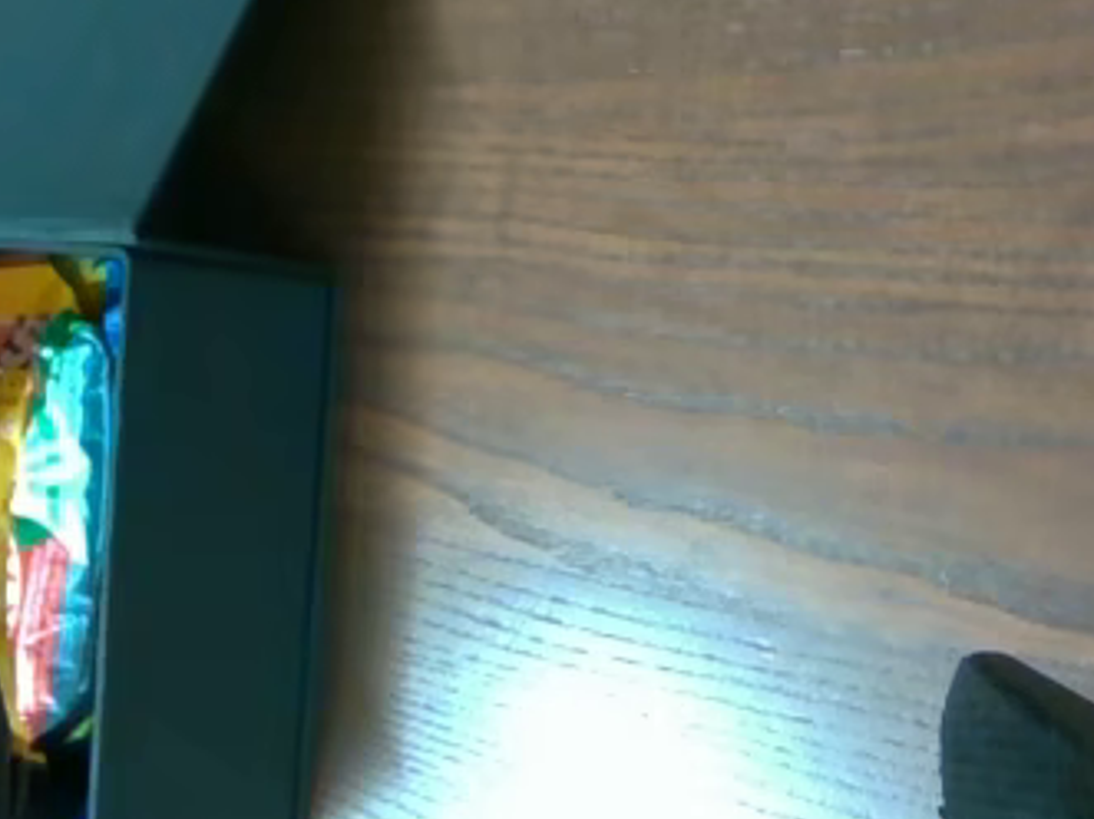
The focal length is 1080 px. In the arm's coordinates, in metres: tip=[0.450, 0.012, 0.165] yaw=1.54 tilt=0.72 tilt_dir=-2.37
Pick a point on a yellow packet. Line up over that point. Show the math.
Yellow packet: at (1, 298)
Spot straight below the gripper: (873, 535)
Error right in the image ≈ -0.251 m
Error up in the image ≈ 0.060 m
Image right, in the arm's axes = (cos(yaw), sin(yaw)) = (cos(1.54), sin(1.54)) = (0.031, 1.000)
Image up, in the arm's axes = (-sin(yaw), cos(yaw)) = (-1.000, 0.031)
Move = error right * image right + error up * image up = -0.251 * (0.031, 1.000) + 0.060 * (-1.000, 0.031) = (-0.068, -0.249) m
Target = tip + move = (0.450, 0.012) + (-0.068, -0.249) = (0.382, -0.237) m
Length of the move = sqrt((-0.068)^2 + (-0.249)^2) = 0.258 m
Lined up before moving (within 0.02 m)? 0.258 >= 0.02, so no
